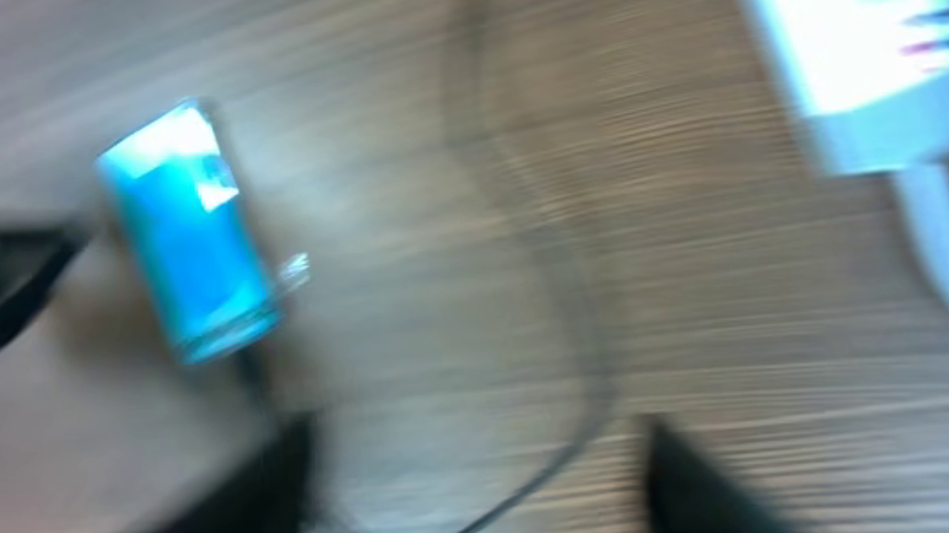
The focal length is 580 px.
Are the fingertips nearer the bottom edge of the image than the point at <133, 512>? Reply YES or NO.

NO.

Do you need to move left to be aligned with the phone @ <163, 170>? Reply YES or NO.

YES

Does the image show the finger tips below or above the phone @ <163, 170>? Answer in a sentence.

In the image, the finger tips are below the phone @ <163, 170>.

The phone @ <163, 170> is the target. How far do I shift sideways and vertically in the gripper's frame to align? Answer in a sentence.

The alignment correction needed for the phone @ <163, 170> in the gripper's own frame is 0.189 m left and 0.038 m down.

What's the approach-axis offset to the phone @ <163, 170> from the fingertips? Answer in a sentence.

Projected onto the approach axis, the distance from the fingertips to the phone @ <163, 170> comes to 0.249 m.

